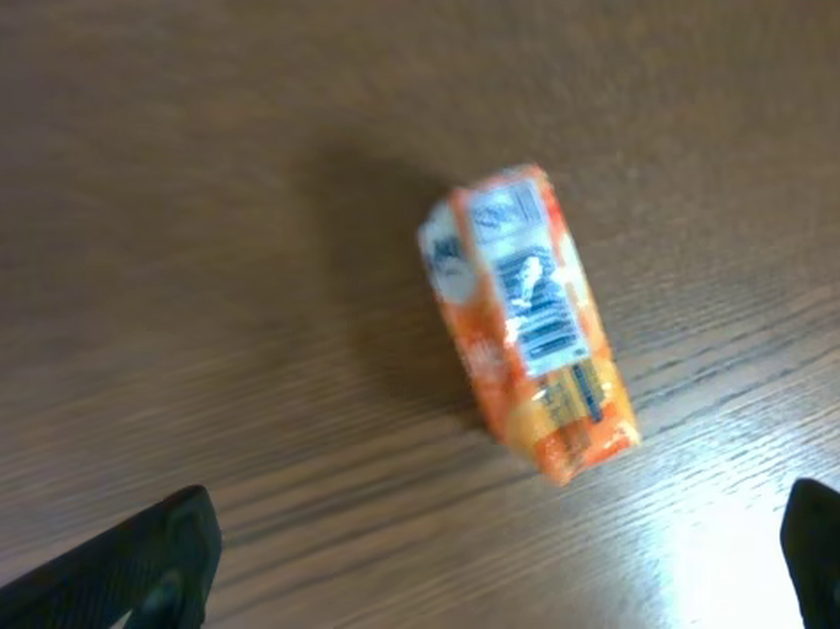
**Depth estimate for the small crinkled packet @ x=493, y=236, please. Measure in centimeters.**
13.1 cm

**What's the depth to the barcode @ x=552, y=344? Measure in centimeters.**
13.3 cm

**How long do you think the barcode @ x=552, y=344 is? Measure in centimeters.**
2.8 cm

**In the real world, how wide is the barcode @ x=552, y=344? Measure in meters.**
0.015 m

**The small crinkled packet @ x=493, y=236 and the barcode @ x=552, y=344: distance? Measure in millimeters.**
28 mm

